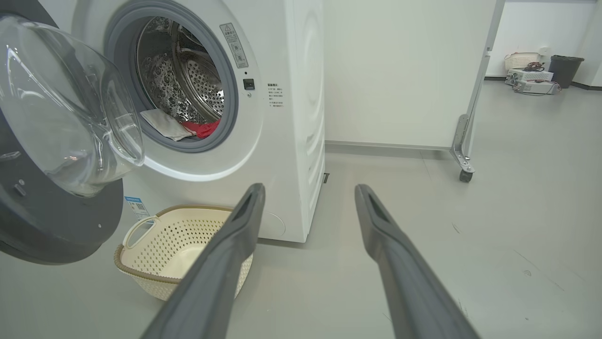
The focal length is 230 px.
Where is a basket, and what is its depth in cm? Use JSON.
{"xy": [185, 227], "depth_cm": 65.9}
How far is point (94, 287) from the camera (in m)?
0.588
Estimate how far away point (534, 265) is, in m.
0.533
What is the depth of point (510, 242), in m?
0.599
